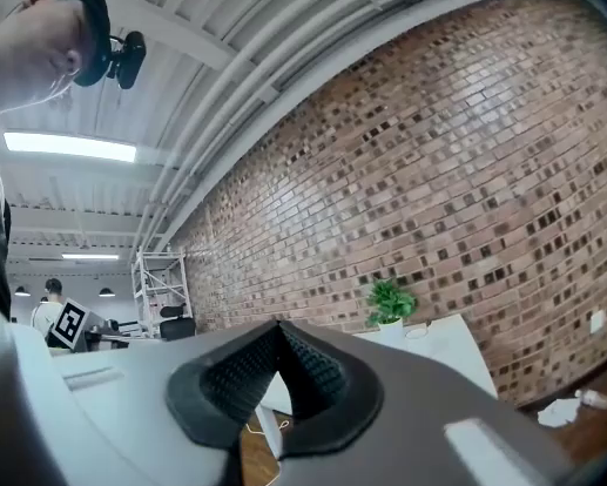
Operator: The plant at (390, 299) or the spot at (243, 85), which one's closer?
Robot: the plant at (390, 299)
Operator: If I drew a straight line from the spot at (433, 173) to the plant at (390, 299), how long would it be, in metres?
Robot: 0.621 metres
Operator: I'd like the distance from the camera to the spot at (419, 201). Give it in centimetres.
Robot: 77.8 centimetres
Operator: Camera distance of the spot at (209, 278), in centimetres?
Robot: 183.5 centimetres
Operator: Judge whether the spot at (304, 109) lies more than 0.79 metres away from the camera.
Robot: yes
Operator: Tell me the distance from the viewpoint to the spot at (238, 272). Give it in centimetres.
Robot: 151.5 centimetres
